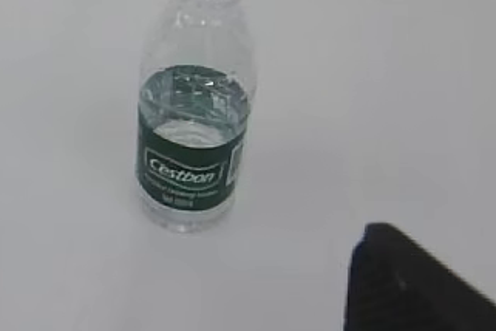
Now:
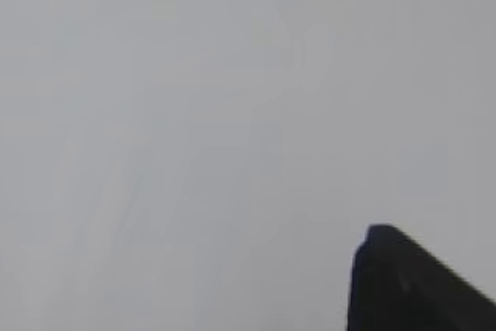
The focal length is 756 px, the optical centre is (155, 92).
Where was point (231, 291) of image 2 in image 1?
out of view
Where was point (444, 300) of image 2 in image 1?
on the gripper
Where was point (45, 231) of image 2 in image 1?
out of view
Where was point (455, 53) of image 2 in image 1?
out of view
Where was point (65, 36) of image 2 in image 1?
out of view
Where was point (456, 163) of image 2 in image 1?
out of view
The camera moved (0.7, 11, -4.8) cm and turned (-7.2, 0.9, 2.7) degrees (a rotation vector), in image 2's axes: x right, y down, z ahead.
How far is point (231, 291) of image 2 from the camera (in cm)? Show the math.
Match in image 1: out of view, so can't triangulate
Depth ≈ 35.5 cm
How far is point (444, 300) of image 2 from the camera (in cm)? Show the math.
Match in image 1: it moves with the camera, so can't triangulate
Depth ≈ 9.2 cm
